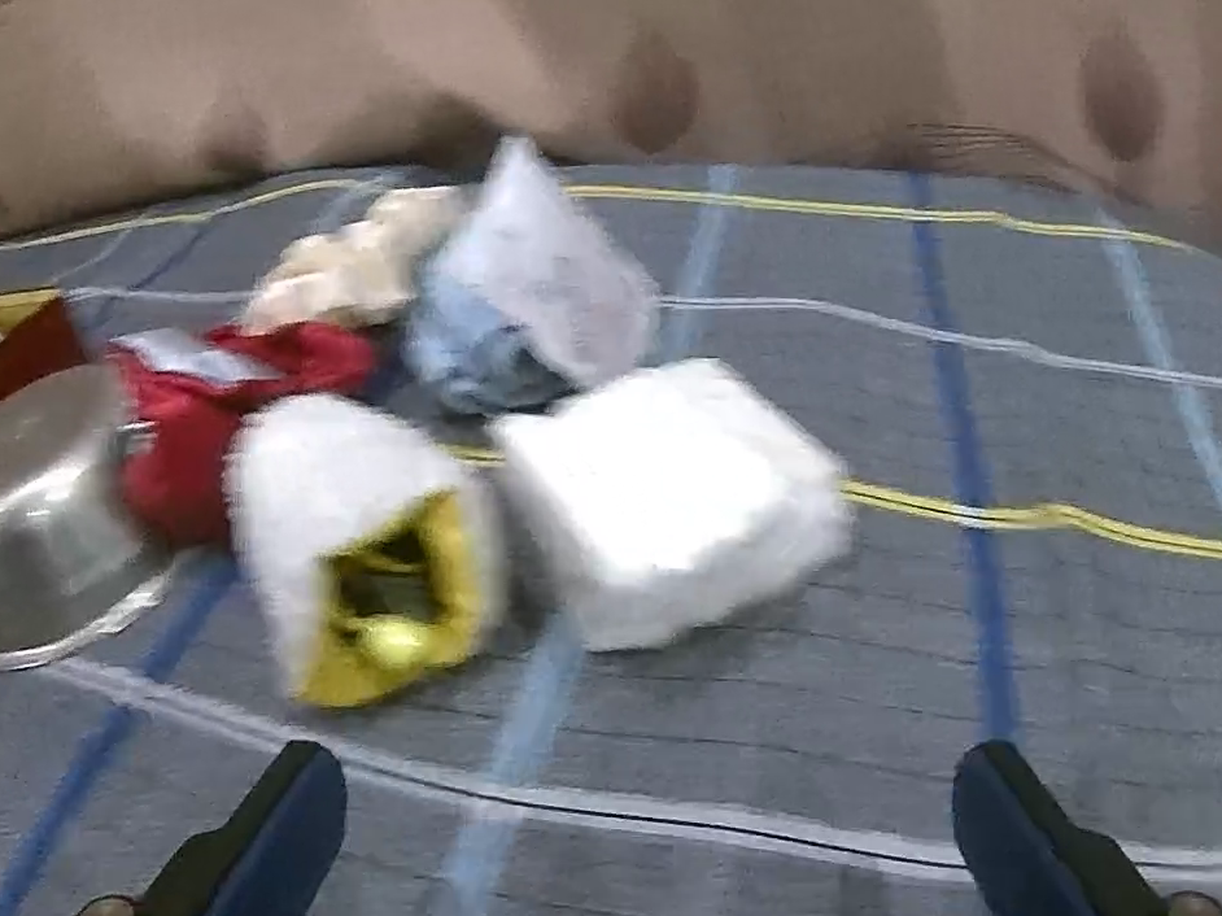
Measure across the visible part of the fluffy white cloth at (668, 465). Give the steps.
Actual size ≈ 6.1 cm
Edge pixels: (630, 374), (730, 613)
Size in the image = √((730 - 630)² + (613 - 374)²) = 259 px
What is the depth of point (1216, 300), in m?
0.310
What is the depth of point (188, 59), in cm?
39.9
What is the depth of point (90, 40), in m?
0.377
